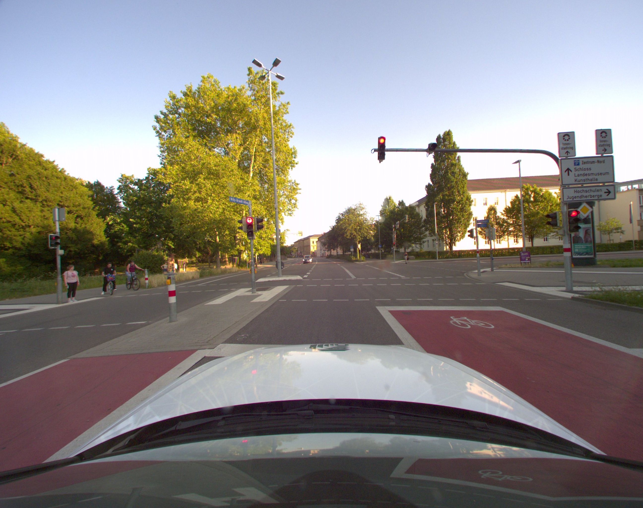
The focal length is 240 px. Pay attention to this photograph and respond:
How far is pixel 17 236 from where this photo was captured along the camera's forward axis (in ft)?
78.9

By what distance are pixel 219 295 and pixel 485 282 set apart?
41.6 ft

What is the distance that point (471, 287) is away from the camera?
1059 centimetres

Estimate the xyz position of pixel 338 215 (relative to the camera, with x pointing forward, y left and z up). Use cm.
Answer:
(5115, -262, 775)

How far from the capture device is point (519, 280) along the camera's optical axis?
1193 centimetres

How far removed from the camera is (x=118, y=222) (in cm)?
3987

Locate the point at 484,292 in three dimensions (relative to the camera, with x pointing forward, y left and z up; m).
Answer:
(9.26, -6.12, -1.51)

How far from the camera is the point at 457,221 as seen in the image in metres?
38.3

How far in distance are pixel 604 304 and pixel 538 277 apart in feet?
21.5

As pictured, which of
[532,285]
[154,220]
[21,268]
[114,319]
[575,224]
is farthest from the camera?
[154,220]

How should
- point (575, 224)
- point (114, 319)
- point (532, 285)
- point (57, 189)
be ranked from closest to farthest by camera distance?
point (114, 319), point (532, 285), point (575, 224), point (57, 189)

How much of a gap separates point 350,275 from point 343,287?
585 centimetres

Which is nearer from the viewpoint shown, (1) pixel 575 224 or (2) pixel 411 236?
(1) pixel 575 224

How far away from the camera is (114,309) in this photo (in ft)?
28.4

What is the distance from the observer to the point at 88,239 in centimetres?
2764

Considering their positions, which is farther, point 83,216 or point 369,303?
point 83,216

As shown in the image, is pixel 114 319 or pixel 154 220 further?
pixel 154 220

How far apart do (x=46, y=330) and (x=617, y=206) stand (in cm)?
7855

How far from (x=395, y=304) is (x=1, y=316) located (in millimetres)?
13933

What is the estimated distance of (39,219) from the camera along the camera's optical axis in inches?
972

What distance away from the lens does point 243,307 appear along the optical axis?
7274 millimetres

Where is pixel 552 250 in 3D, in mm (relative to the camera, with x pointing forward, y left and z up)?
(35671, -33511, 354)

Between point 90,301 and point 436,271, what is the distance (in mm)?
21053
